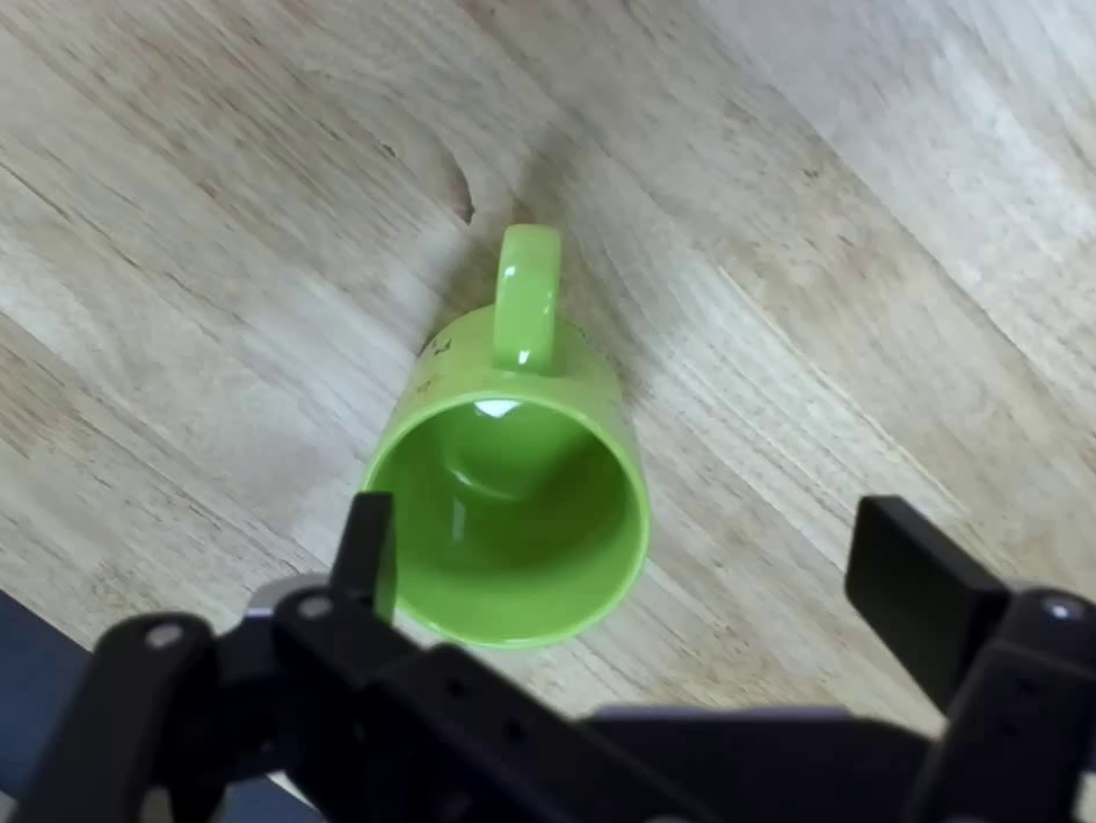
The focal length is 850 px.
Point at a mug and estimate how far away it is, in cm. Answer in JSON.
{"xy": [507, 471], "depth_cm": 33.6}
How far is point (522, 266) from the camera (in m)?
0.238
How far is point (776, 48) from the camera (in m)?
0.274
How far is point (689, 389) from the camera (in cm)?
32.3
